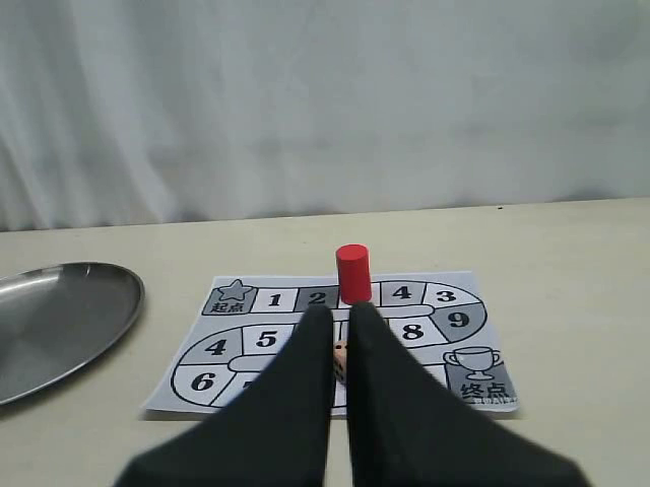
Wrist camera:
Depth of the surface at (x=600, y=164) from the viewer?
Roughly 67.3 centimetres.
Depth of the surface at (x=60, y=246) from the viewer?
Roughly 73.7 centimetres.
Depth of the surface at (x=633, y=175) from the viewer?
Roughly 67.6 centimetres.
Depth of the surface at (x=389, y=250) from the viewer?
Roughly 62.0 centimetres.
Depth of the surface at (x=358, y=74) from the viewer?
Roughly 64.5 centimetres.
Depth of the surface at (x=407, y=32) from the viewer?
Roughly 61.6 centimetres.
